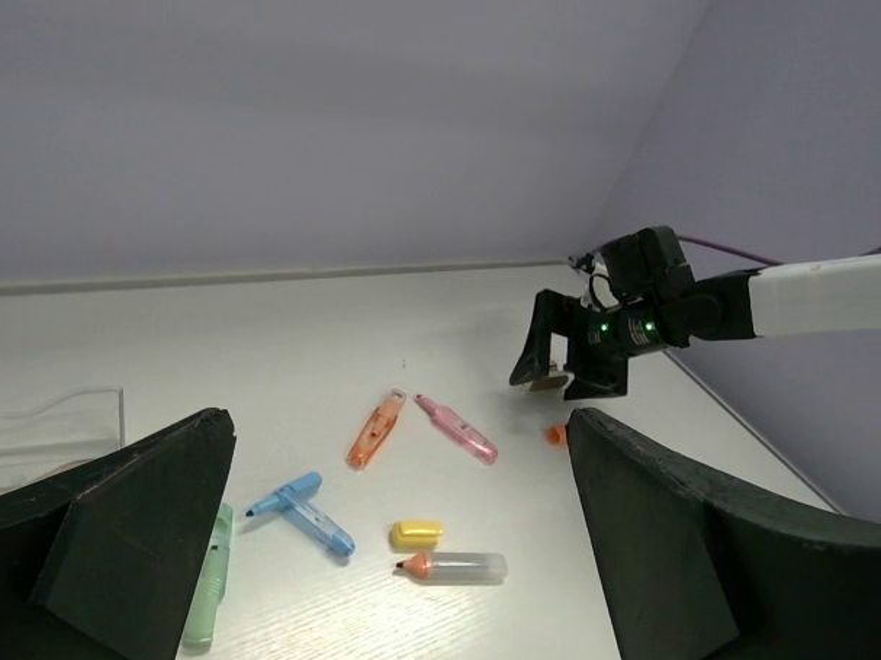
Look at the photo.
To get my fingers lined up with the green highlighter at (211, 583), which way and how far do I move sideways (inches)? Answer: 6.2 in to the left
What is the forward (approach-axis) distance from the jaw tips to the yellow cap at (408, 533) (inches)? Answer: ~4.6 in
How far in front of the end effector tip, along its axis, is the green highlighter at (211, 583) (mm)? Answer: ~59 mm
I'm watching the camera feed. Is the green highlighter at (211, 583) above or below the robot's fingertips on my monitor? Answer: below
